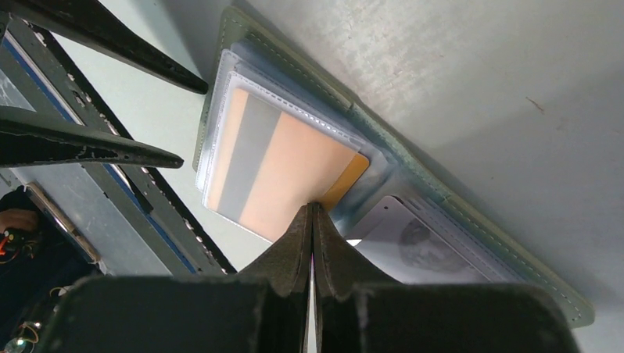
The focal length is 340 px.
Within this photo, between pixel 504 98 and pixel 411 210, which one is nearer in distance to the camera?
pixel 504 98

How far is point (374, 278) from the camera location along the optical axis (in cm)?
7.5

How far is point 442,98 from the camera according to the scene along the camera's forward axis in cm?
9.6

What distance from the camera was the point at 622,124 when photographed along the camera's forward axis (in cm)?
7.6

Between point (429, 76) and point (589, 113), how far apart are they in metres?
0.04

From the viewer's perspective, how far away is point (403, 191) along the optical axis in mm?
118

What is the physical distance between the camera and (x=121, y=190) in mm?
300

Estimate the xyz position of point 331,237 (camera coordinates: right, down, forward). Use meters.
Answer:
(0.006, 0.019, 0.105)

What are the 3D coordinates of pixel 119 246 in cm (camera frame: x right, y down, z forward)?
(-25.0, 9.1, 43.8)

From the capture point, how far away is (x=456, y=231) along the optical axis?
4.48 inches

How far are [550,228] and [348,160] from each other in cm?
6.6

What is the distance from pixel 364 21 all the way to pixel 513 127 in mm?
51

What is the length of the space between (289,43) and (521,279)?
11.2 cm

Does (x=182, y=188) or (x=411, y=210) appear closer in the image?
(x=411, y=210)

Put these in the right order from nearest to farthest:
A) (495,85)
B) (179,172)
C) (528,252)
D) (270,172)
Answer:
(495,85) < (528,252) < (270,172) < (179,172)

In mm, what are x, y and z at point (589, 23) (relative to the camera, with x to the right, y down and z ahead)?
(59, -32, 70)

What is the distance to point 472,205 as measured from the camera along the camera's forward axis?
110 millimetres

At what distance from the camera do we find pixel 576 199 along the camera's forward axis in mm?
90

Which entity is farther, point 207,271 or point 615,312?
point 207,271

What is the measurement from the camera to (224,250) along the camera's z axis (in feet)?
0.83

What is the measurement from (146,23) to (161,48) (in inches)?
0.48

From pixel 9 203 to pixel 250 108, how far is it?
1.02 meters

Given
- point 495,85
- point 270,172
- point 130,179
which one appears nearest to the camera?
point 495,85
